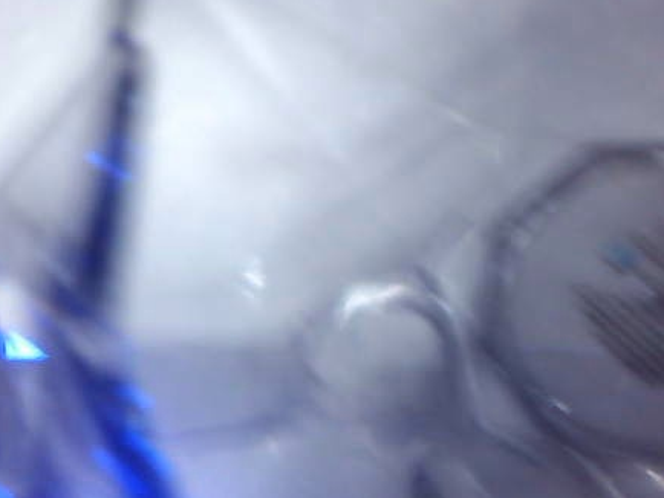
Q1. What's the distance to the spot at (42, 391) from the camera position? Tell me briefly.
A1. The camera is 18.0 cm from the spot at (42, 391).

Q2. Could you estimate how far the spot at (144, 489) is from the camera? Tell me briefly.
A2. It's about 16.3 cm away.

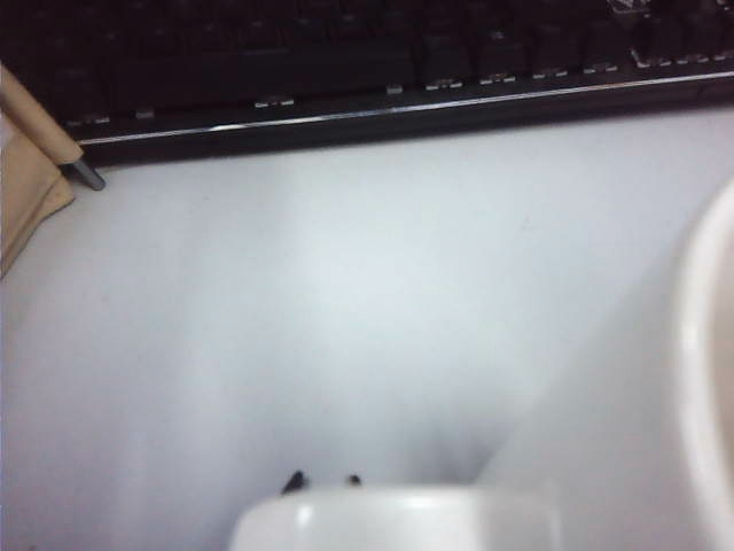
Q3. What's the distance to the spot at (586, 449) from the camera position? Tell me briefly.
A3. The camera is 16.2 cm from the spot at (586, 449).

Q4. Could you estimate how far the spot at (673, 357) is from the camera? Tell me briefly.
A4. It's about 18.2 cm away.

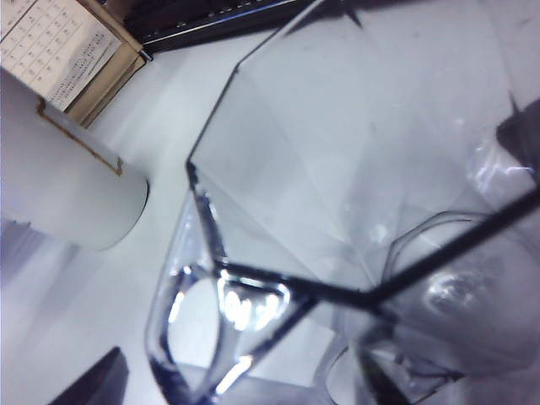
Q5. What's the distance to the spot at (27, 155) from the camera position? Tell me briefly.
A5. The camera is 22.6 cm from the spot at (27, 155).

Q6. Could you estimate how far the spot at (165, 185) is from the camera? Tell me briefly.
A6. It's about 28.9 cm away.

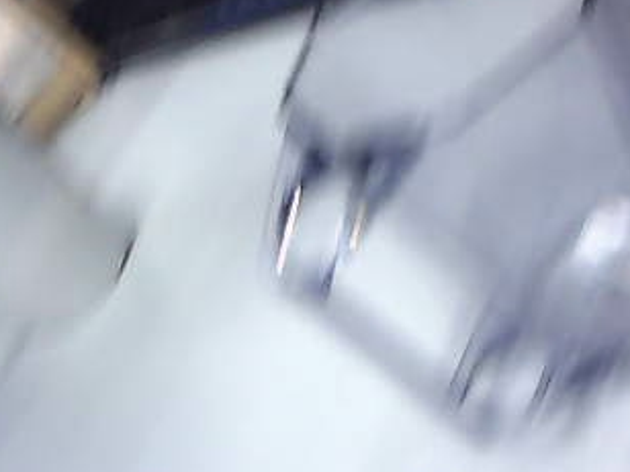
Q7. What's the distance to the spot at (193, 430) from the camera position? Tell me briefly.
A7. The camera is 32.4 cm from the spot at (193, 430).

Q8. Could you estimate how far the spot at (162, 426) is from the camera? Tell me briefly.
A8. It's about 33.6 cm away.

